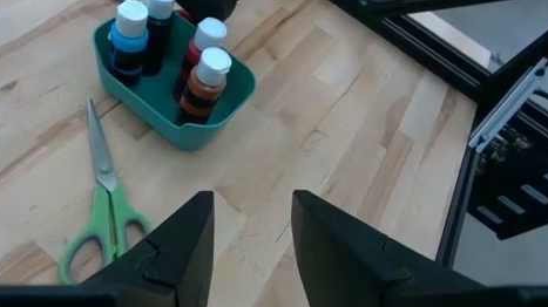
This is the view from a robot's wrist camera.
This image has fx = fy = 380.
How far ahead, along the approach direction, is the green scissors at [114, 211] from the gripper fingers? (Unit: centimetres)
Approximately 18.6 cm.
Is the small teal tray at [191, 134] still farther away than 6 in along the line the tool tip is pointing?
yes
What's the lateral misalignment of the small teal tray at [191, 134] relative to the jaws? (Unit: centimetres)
Approximately 3.7 cm left.
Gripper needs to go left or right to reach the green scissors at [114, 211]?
The answer is left.
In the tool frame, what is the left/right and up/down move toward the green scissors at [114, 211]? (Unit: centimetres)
Shift 10.1 cm left and 11.4 cm down.
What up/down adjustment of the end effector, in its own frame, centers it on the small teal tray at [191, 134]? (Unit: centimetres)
Shift 6.0 cm down.
